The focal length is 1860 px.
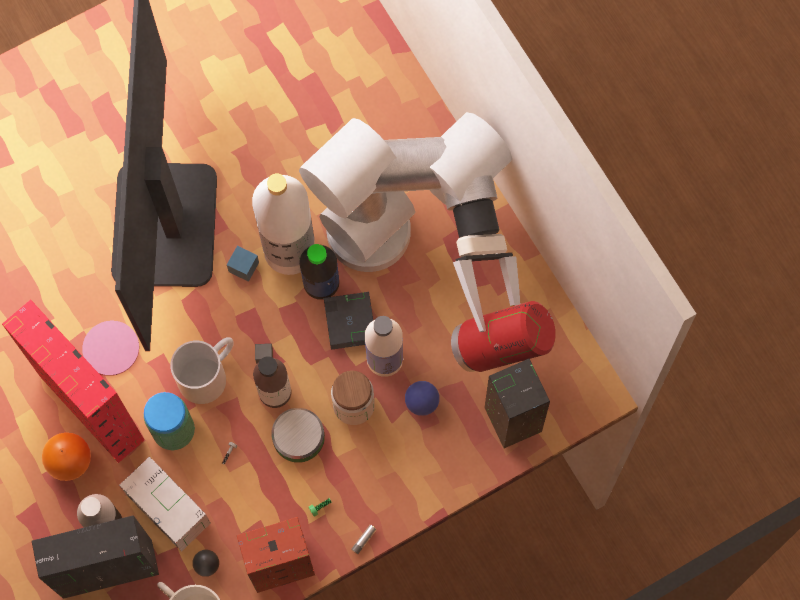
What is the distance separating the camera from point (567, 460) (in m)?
3.83

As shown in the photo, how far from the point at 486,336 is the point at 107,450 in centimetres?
64.4

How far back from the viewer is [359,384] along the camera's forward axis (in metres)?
2.96

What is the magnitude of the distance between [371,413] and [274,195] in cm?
41.5

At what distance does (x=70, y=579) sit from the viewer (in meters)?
2.83

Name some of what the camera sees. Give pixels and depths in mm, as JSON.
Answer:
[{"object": "battery", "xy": [363, 539], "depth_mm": 2972}, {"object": "box", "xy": [74, 380], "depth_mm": 2761}]

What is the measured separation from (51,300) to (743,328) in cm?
154.3

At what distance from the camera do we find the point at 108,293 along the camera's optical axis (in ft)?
10.23

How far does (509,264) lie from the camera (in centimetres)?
300.0

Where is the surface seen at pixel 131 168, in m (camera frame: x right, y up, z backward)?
(-0.399, 0.195, -2.762)

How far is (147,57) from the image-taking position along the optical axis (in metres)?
2.91

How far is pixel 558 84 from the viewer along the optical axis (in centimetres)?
410.4

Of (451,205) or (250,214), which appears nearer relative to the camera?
(451,205)

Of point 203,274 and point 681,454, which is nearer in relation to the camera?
point 203,274

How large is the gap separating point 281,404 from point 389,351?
22.4 cm

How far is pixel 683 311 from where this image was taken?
8.413 ft

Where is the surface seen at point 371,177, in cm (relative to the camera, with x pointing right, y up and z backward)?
(-4.4, 19.1, -289.7)

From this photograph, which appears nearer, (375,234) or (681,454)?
(375,234)
